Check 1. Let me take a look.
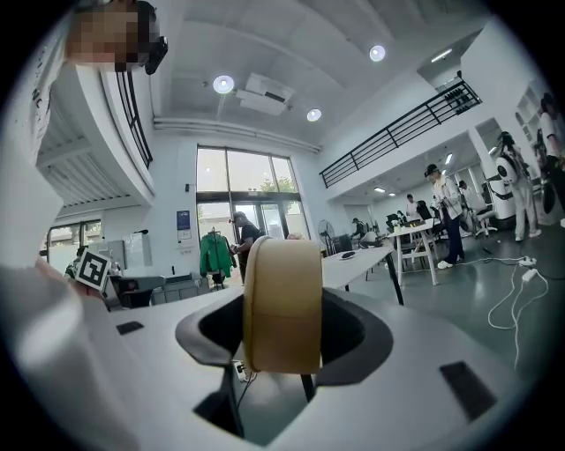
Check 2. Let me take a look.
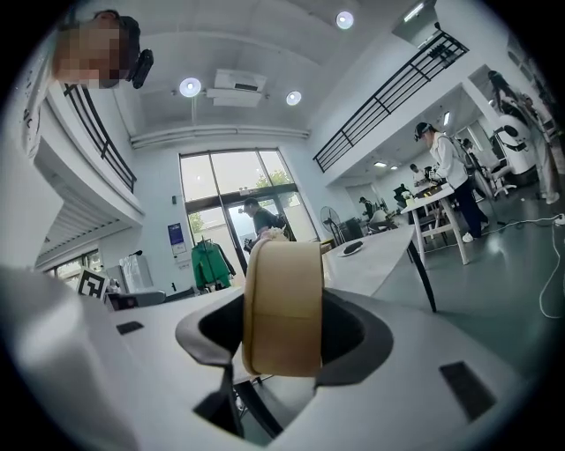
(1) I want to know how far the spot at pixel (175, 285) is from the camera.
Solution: Approx. 207 centimetres
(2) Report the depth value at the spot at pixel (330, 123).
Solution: Approx. 372 centimetres
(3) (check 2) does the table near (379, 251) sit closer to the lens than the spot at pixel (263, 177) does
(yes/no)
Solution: Yes
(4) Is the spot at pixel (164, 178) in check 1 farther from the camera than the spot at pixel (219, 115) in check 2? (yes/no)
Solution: No
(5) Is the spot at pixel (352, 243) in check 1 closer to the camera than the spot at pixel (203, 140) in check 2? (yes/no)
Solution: No
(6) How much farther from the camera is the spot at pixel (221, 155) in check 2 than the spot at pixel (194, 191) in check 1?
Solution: 84 centimetres
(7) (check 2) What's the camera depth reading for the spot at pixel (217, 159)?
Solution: Approx. 354 centimetres
